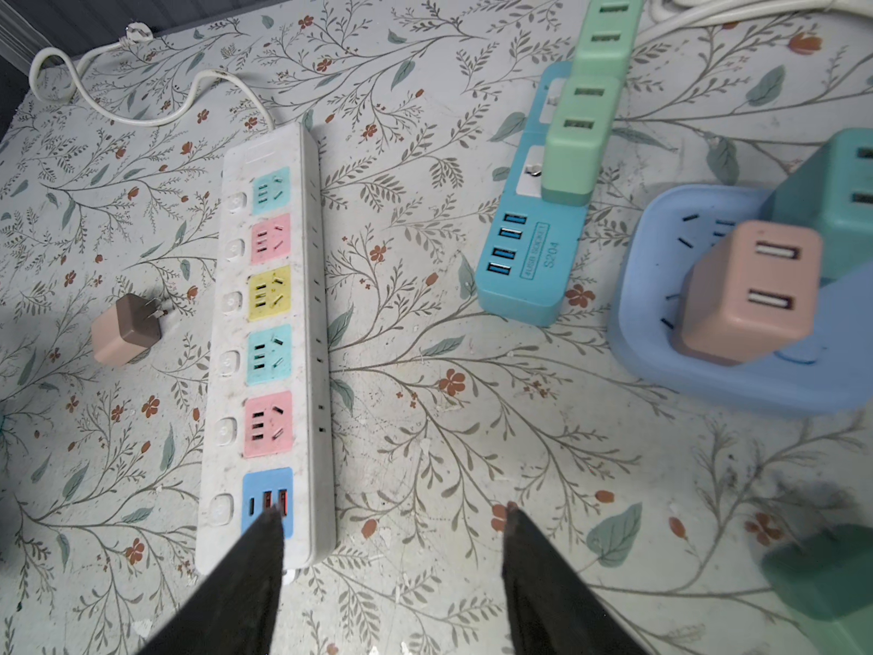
Is the blue strip positioned to the left or right of the gripper in this frame? Right.
What lateral correction lines the TCP up with the pale blue socket block, in cm? Right 15.2 cm.
How far do I need to slide sideways to line up with the pink adapter, in cm? Right 12.8 cm.
Robot, how far forward along the gripper's pointing direction is the pink adapter from your fingertips, in cm? 5.7 cm.
